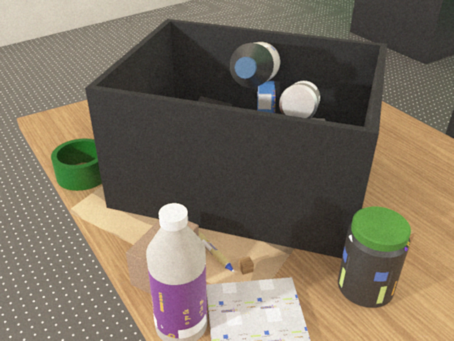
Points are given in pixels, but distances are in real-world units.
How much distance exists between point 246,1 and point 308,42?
3687mm

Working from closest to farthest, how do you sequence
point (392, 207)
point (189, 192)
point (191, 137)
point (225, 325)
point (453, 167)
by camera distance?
point (225, 325) → point (191, 137) → point (189, 192) → point (392, 207) → point (453, 167)

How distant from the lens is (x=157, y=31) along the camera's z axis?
2.824ft

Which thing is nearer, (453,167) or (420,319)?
(420,319)

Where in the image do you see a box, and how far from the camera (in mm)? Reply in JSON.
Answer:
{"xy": [267, 97], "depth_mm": 817}

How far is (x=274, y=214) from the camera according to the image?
28.08 inches

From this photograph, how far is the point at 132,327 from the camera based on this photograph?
1.57 meters

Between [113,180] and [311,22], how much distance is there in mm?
3443

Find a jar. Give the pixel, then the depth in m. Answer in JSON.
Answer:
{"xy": [374, 256], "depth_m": 0.594}

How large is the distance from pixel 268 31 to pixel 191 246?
48.2 centimetres

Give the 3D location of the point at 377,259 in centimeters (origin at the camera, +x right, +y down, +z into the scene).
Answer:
(18.4, 10.8, 59.4)

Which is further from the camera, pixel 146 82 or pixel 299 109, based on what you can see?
pixel 146 82

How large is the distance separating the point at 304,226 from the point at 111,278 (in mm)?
291

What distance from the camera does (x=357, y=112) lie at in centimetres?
89.9

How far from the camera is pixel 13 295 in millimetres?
1668

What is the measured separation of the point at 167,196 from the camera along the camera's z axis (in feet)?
2.48

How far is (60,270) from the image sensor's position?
176.3 cm

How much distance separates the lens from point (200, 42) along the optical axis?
2.988ft

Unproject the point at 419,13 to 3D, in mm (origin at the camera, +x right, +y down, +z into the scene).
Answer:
(1247, -1013, 3161)
